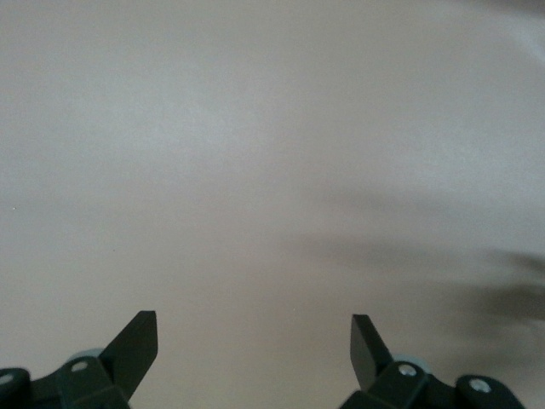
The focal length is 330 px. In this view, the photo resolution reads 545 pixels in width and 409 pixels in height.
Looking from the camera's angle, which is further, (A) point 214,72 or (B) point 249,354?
(B) point 249,354

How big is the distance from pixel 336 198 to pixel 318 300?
0.640 feet

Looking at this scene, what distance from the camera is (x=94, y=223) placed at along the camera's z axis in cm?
61.1

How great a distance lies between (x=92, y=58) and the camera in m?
0.57

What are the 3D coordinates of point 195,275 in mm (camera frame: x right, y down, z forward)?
(-150, 127, 619)

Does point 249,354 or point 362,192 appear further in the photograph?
point 249,354

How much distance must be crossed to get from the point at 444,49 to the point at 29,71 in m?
0.72

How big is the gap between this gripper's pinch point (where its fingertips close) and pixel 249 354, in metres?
0.52

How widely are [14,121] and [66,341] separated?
42.5cm

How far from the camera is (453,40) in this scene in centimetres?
55.6

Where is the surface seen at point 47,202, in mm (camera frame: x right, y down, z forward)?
(-423, -11, 608)

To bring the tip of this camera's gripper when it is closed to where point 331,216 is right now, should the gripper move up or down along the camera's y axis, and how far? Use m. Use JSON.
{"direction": "up", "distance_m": 0.048}

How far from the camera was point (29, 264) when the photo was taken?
62.4 cm

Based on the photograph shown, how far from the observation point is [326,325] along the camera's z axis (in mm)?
626

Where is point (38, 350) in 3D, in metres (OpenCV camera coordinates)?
(-0.466, 0.281, 0.645)

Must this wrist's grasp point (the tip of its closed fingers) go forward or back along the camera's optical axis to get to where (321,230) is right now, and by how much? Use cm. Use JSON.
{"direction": "forward", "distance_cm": 43.8}

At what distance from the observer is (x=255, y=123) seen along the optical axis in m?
0.58

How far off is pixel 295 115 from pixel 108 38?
350 mm

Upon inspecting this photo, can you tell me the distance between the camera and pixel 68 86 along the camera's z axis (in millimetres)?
579

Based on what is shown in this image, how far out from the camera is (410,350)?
0.63 meters

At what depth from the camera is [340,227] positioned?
0.60 meters

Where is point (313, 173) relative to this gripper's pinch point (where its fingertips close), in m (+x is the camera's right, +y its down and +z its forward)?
(0.079, -0.124, 0.425)

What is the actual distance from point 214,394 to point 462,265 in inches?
21.23

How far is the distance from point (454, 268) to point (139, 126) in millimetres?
630
